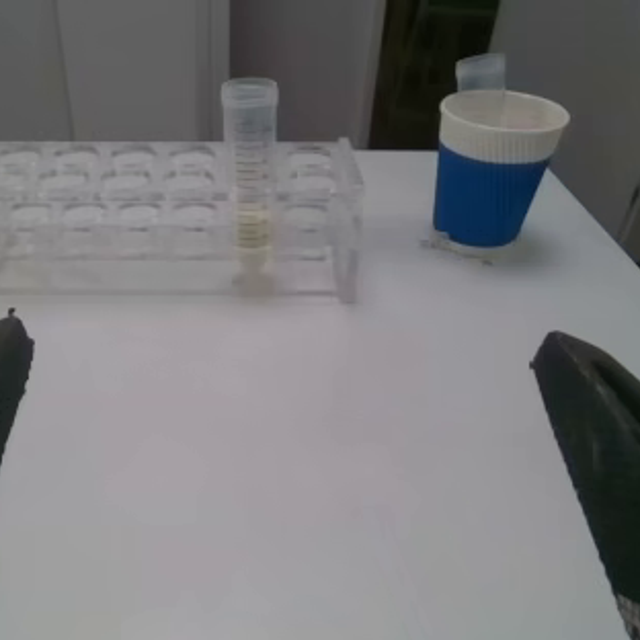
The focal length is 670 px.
What would you say the width of the blue-and-white paper cup located at (489, 150) is, in centimeters? A rough figure will do. Best guess: 6 cm.
What does the blue-and-white paper cup located at (489, 150) measure lengthwise, in centimeters? A rough figure will do. It's 10 cm long.
Tell me how far into the scene the blue-and-white paper cup located at (489, 150) sits, measured from the camera. Use centimeters. A rough figure will do. Its depth is about 40 cm.
